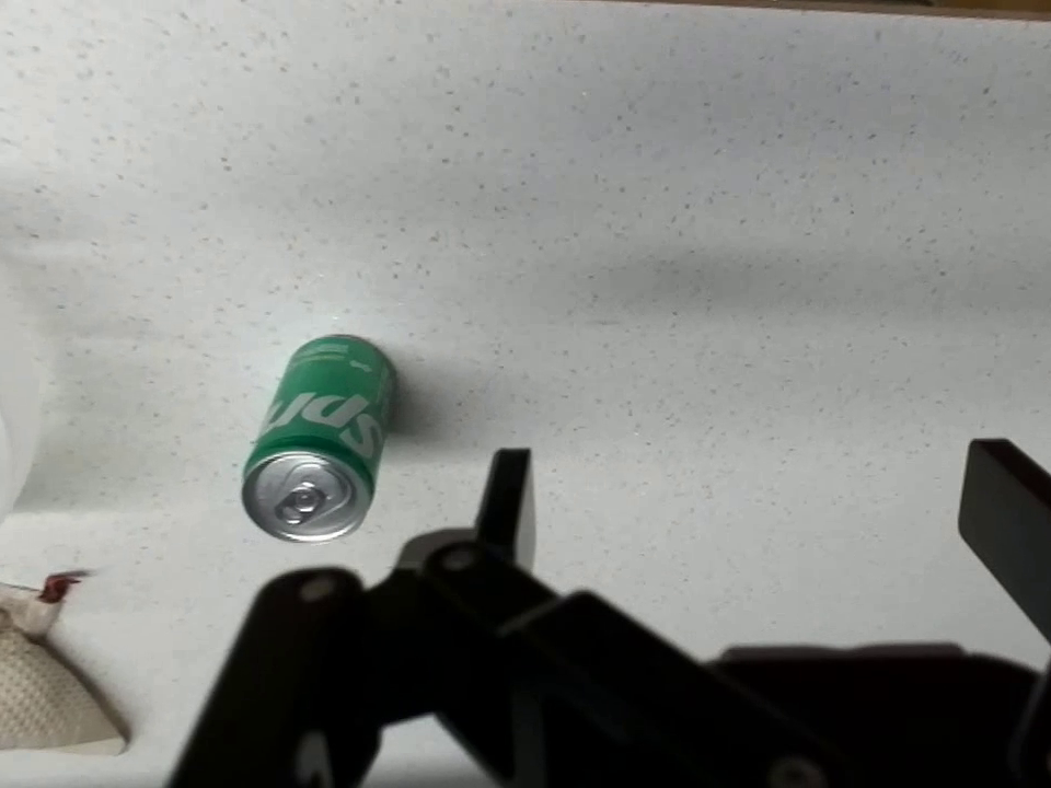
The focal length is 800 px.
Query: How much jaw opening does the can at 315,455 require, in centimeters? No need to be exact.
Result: 6 centimeters
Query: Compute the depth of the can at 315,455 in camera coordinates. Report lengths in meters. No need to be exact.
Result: 0.34 meters
